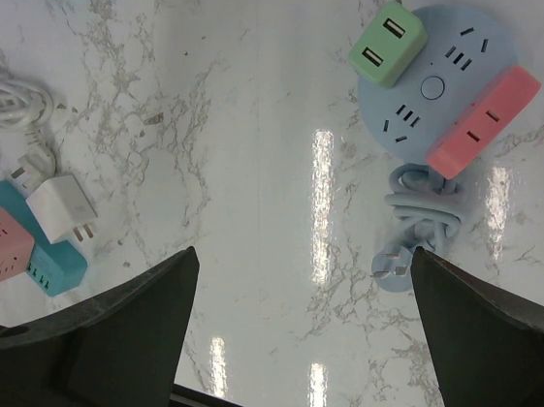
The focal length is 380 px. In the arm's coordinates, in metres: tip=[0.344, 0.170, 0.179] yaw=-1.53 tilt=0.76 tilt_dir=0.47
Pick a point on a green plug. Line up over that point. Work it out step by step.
Green plug: pixel (393, 40)
Where the gripper would land: (382, 194)
Offset right in the picture ≈ 0.017 m
Offset up in the picture ≈ 0.097 m
Picture right, in the arm's axes = (cos(yaw), sin(yaw)) = (cos(-1.53), sin(-1.53)) = (0.041, -0.999)
Picture up, in the arm's axes = (-sin(yaw), cos(yaw)) = (0.999, 0.041)
Move = offset right × picture right + offset up × picture up = 0.017 × (0.041, -0.999) + 0.097 × (0.999, 0.041) = (0.098, -0.013) m
Target = tip + move = (0.344, 0.170) + (0.098, -0.013) = (0.442, 0.157) m
Distance to move = √(0.098² + (-0.013)²) = 0.099 m
Lined up before moving (within 0.02 m)? 0.099 ≥ 0.02, so no
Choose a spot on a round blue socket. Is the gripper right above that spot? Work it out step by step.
Round blue socket: pixel (468, 49)
Where the gripper would land: (382, 194)
Offset right in the picture ≈ 0.056 m
Offset up in the picture ≈ 0.098 m
Picture right, in the arm's axes = (cos(yaw), sin(yaw)) = (cos(-1.53), sin(-1.53)) = (0.041, -0.999)
Picture up, in the arm's axes = (-sin(yaw), cos(yaw)) = (0.999, 0.041)
Move = offset right × picture right + offset up × picture up = 0.056 × (0.041, -0.999) + 0.098 × (0.999, 0.041) = (0.100, -0.052) m
Target = tip + move = (0.344, 0.170) + (0.100, -0.052) = (0.444, 0.118) m
Distance to move = √(0.100² + (-0.052)²) = 0.113 m
Lined up (within 0.02 m)? 0.113 ≥ 0.02, so no
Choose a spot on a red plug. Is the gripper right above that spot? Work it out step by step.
Red plug: pixel (511, 91)
Where the gripper would land: (382, 194)
Offset right in the picture ≈ 0.076 m
Offset up in the picture ≈ 0.067 m
Picture right, in the arm's axes = (cos(yaw), sin(yaw)) = (cos(-1.53), sin(-1.53)) = (0.041, -0.999)
Picture up, in the arm's axes = (-sin(yaw), cos(yaw)) = (0.999, 0.041)
Move = offset right × picture right + offset up × picture up = 0.076 × (0.041, -0.999) + 0.067 × (0.999, 0.041) = (0.070, -0.073) m
Target = tip + move = (0.344, 0.170) + (0.070, -0.073) = (0.414, 0.097) m
Distance to move = √(0.070² + (-0.073)²) = 0.101 m
Lined up (within 0.02 m)? 0.101 ≥ 0.02, so no
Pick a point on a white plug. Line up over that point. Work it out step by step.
White plug: pixel (59, 204)
Where the gripper would land: (382, 194)
Offset right in the picture ≈ -0.330 m
Offset up in the picture ≈ -0.024 m
Picture right, in the arm's axes = (cos(yaw), sin(yaw)) = (cos(-1.53), sin(-1.53)) = (0.041, -0.999)
Picture up, in the arm's axes = (-sin(yaw), cos(yaw)) = (0.999, 0.041)
Move = offset right × picture right + offset up × picture up = -0.330 × (0.041, -0.999) + (-0.024) × (0.999, 0.041) = (-0.038, 0.329) m
Target = tip + move = (0.344, 0.170) + (-0.038, 0.329) = (0.306, 0.499) m
Distance to move = √((-0.038)² + 0.329²) = 0.331 m
Lined up before moving (within 0.02 m)? 0.331 ≥ 0.02, so no
